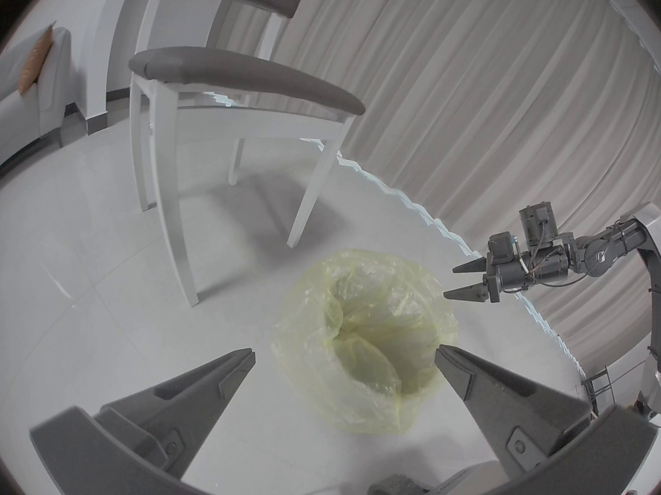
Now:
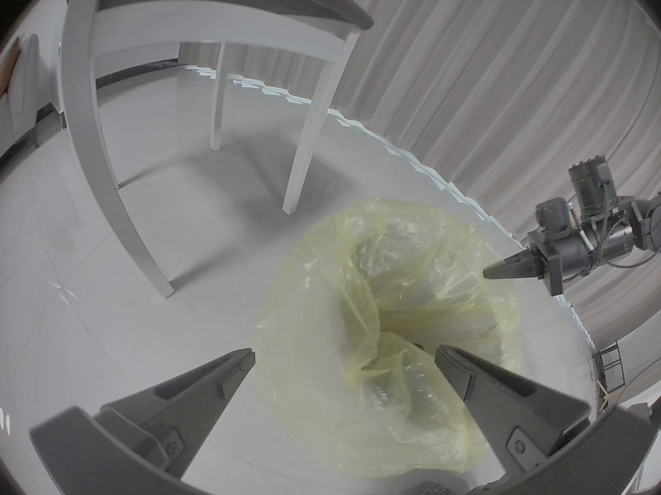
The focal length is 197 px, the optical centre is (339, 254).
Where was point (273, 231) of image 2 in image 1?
[279, 261]
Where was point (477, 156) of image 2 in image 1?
[462, 195]
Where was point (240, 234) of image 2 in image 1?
[252, 261]
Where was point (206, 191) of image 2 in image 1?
[225, 222]
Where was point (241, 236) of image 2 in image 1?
[253, 263]
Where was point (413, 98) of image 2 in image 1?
[406, 143]
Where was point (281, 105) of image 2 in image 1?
[290, 145]
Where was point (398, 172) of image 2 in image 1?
[388, 211]
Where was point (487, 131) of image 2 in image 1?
[472, 173]
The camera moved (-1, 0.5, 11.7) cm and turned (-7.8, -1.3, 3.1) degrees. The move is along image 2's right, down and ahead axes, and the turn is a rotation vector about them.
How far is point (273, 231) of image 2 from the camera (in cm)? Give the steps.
Same point in image 1: (279, 261)
Lens distortion: small
With the camera's turn undone = (279, 261) rotated by (7.8, 1.3, -3.1) degrees = (283, 237)
Shift in x = 283 - 273 = 10 px
Pixels from centre = 283 - 339 = -56 px
Depth = (focal length × move right - pixels from centre × move ahead) / shift = (197 × (-1) - (-56) × 11.7) / 10 = (-197 - (-655.2)) / 10 = 458.2 / 10 = 45.8 cm
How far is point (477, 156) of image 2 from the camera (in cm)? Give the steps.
Same point in image 1: (462, 195)
Lens distortion: too large to triangulate
Estimated depth ≈ 100.6 cm
